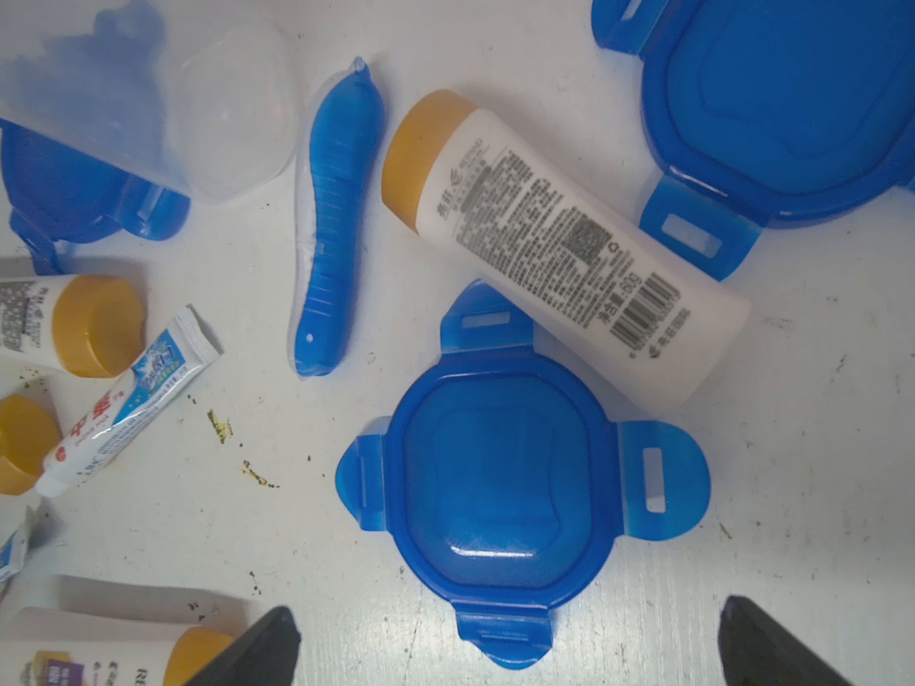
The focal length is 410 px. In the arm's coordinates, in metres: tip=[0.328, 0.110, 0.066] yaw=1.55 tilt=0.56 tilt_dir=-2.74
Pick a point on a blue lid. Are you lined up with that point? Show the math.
Blue lid: at (499, 476)
Where the gripper would land: (518, 560)
Gap right in the image: about -0.007 m
Gap up in the image: about 0.026 m
Image right, in the arm's axes = (cos(yaw), sin(yaw)) = (cos(1.55), sin(1.55)) = (0.021, 1.000)
Image up, in the arm's axes = (-sin(yaw), cos(yaw)) = (-1.000, 0.021)
Move = gap right * image right + gap up * image up = -0.007 * (0.021, 1.000) + 0.026 * (-1.000, 0.021) = (-0.026, -0.006) m
Goal = tip + move = (0.328, 0.110) + (-0.026, -0.006) = (0.302, 0.104) m
Length of the move = sqrt((-0.026)^2 + (-0.006)^2) = 0.027 m
Lined up (within 0.02 m)? 0.027 >= 0.02, so no
